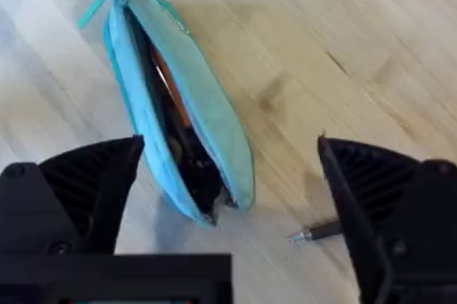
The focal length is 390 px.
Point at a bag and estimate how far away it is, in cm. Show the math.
Location: (138, 35)
Endpoints: (130, 117), (214, 75)
Span in pixels = sqrt((214 - 130)^2 + (117 - 75)^2) = 94 px
Actual span: about 8.0 cm
Distance from the camera = focal length * actual span / span in pixels = 390 * 8.0 / 94 = 33.2 cm
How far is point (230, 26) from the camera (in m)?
0.404
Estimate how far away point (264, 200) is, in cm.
36.8
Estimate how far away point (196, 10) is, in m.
0.409
